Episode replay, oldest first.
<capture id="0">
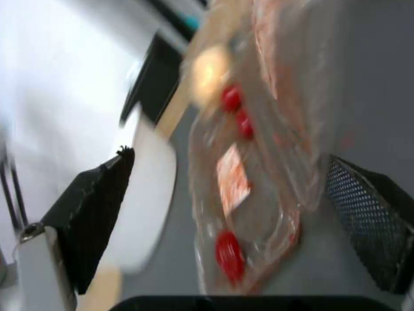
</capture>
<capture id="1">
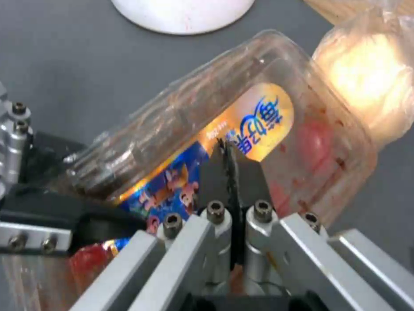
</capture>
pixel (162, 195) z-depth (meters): 0.139
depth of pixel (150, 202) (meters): 0.137
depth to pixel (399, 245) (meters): 0.142
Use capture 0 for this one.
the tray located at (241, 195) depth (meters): 0.208
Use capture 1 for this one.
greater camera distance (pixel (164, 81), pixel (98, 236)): pixel (164, 81)
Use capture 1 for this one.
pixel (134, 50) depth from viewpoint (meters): 0.223
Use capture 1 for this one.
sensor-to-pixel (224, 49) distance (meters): 0.222
